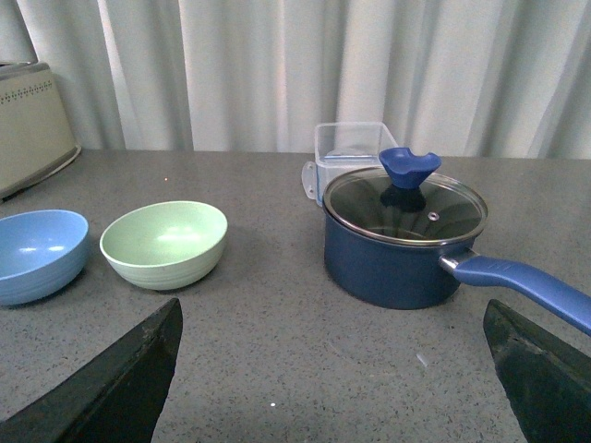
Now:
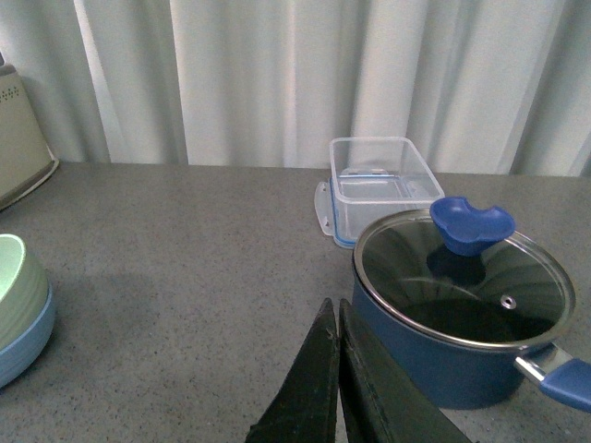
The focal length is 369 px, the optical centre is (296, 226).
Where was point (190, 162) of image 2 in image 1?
[195, 149]
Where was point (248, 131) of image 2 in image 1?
[246, 120]
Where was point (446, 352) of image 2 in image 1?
[386, 251]
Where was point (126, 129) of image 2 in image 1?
[139, 119]
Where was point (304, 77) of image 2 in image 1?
[293, 71]
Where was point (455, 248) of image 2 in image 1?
[399, 182]
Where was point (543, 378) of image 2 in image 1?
[455, 266]
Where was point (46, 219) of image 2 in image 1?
[73, 190]
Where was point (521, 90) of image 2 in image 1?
[480, 81]
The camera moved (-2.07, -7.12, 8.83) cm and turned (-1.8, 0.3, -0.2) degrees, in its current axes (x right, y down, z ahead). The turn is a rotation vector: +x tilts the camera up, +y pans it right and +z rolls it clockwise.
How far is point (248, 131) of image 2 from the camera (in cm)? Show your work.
In image 1: (246, 120)
Lens distortion: small
Corrected for the turn = (246, 120) rotated by (1.8, -0.3, 0.2) degrees = (244, 107)
Shift in y = 107 - 131 = -24 px
Pixels from centre = 107 - 226 = -119 px
Depth = (focal length * move down - pixels from centre * move ahead) / shift = (369 * (-7.12) - (-119) * 8.83) / (-24) = (-2627.28 - (-1050.77)) / (-24) = -1576.51 / (-24) = 65.7 cm
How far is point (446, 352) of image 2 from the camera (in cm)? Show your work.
In image 1: (386, 251)
Lens distortion: small
Corrected for the turn = (386, 251) rotated by (1.8, -0.3, 0.2) degrees = (384, 240)
Shift in y = 240 - 352 = -112 px
Pixels from centre = 240 - 226 = 14 px
Depth = (focal length * move down - pixels from centre * move ahead) / shift = (369 * (-7.12) - 14 * 8.83) / (-112) = (-2627.28 - 123.62) / (-112) = -2750.9 / (-112) = 24.6 cm
